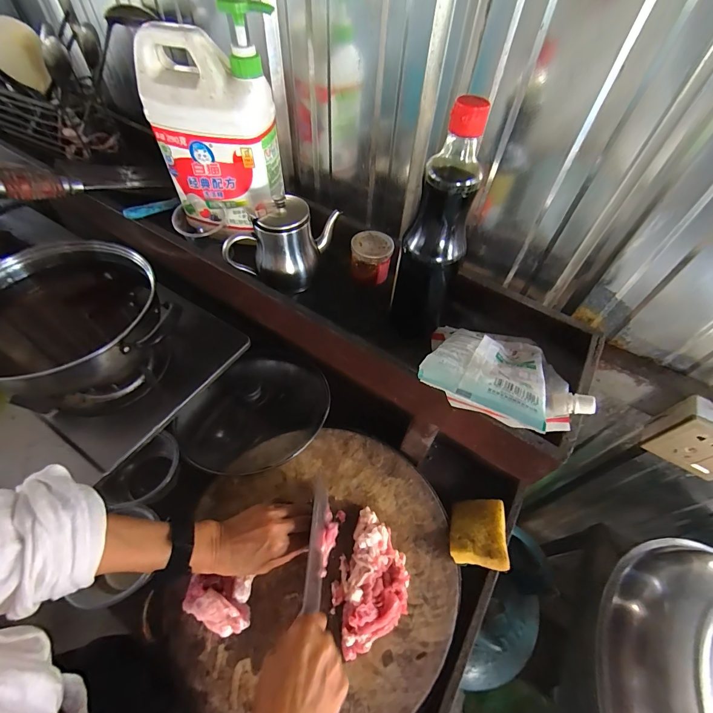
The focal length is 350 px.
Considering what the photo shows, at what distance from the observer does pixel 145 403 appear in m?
0.553

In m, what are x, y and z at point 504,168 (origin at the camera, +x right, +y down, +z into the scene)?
(0.207, -0.263, 0.486)

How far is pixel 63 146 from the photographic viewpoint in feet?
1.888

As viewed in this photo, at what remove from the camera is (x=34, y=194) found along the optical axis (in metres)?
0.468

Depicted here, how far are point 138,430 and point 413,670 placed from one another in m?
0.495

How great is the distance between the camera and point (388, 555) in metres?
0.450

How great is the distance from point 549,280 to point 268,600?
551 mm

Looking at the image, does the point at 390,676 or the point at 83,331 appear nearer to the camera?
the point at 390,676

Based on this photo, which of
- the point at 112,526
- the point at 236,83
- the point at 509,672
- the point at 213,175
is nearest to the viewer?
the point at 112,526

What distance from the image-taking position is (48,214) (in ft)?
2.740

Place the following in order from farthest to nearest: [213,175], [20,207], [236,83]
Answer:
[20,207]
[213,175]
[236,83]

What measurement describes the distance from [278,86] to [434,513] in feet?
2.110

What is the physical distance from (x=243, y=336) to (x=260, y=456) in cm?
22.2

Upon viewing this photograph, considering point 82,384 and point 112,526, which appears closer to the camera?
point 112,526

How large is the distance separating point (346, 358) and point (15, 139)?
729mm

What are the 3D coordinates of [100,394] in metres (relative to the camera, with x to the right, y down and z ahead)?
(-0.403, 0.060, 0.548)

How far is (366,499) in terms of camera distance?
511 mm

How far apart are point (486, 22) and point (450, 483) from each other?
575mm

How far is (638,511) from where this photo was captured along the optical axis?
698 millimetres

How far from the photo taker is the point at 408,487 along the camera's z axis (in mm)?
524

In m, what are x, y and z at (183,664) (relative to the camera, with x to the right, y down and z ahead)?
(-0.197, 0.349, 0.395)

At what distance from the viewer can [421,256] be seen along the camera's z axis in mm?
369

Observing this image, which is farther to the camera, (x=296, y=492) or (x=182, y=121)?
(x=296, y=492)
